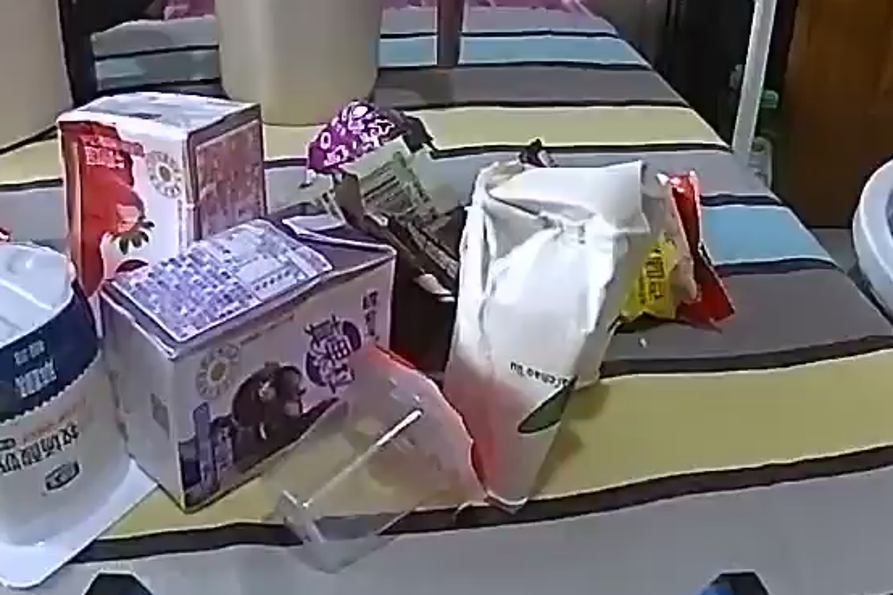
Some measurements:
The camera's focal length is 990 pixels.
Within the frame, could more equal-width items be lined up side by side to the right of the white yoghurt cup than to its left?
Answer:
Yes
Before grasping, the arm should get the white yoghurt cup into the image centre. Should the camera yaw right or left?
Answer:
Left
